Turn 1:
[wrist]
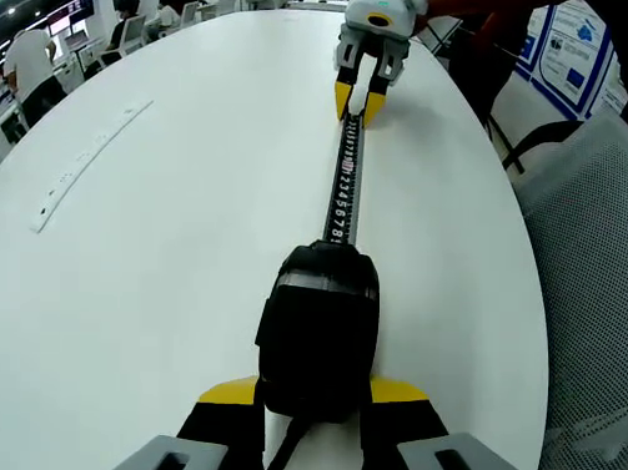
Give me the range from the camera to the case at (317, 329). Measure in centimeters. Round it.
approximately 9 centimeters
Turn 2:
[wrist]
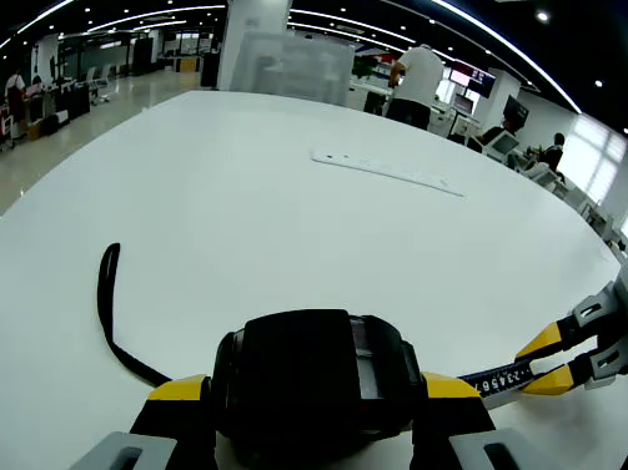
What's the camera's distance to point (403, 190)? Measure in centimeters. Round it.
approximately 35 centimeters
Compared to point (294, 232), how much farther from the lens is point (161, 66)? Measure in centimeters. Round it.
approximately 377 centimeters
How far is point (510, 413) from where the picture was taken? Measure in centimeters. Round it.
approximately 12 centimeters
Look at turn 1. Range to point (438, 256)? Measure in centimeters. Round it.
approximately 20 centimeters
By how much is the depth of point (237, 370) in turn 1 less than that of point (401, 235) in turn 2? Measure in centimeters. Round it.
12 centimeters
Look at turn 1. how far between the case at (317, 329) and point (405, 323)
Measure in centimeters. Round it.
approximately 10 centimeters
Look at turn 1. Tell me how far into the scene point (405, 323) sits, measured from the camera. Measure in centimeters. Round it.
approximately 16 centimeters
